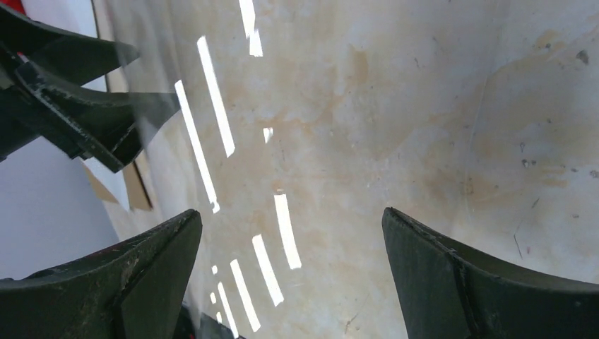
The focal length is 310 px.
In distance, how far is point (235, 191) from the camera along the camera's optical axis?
281 millimetres

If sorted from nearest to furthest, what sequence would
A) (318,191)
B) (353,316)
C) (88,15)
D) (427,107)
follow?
1. (427,107)
2. (318,191)
3. (353,316)
4. (88,15)

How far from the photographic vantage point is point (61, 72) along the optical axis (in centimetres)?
27.3

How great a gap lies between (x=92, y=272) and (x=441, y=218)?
149mm

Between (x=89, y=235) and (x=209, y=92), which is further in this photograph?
(x=89, y=235)

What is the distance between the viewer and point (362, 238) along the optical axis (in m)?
0.197

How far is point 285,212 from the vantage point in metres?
0.243

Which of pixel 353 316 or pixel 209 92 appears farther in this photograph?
pixel 209 92

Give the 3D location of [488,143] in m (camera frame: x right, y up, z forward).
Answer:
(0.082, 0.012, 0.131)

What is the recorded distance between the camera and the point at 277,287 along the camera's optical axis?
11.43 inches

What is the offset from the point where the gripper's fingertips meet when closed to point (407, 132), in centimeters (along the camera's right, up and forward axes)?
(5.8, 4.0, 0.4)

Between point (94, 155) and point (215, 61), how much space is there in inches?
4.58

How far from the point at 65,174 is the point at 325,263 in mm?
675

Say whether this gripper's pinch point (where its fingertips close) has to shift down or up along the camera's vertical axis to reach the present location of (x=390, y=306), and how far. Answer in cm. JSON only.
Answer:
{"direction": "down", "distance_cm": 6.9}

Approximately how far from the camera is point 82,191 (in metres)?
0.671

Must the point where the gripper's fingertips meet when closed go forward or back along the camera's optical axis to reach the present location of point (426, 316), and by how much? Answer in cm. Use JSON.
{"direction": "back", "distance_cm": 5.0}

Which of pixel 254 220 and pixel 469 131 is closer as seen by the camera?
pixel 469 131

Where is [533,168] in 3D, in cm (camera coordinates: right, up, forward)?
(9.5, 0.1, 12.3)

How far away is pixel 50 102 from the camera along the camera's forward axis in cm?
18.4

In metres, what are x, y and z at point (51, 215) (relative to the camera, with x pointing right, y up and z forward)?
(-0.522, -0.093, 0.635)

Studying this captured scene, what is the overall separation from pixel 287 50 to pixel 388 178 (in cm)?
9.7

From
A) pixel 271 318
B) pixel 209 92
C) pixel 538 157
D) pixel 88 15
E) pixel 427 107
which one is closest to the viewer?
pixel 538 157

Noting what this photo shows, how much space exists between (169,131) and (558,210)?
32.7 centimetres

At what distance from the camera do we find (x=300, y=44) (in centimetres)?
17.7

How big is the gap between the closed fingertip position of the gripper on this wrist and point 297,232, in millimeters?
96

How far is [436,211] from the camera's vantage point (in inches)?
6.21

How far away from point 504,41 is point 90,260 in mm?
159
